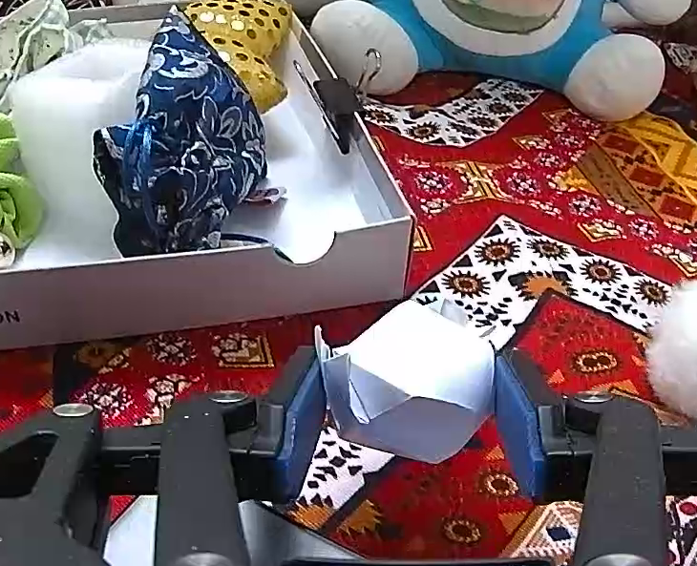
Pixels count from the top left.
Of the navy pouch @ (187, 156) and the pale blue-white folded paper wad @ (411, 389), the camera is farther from the navy pouch.
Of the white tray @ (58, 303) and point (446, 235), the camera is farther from point (446, 235).
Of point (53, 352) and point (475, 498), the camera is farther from point (53, 352).
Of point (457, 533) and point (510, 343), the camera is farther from point (510, 343).
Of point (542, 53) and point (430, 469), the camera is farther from point (542, 53).
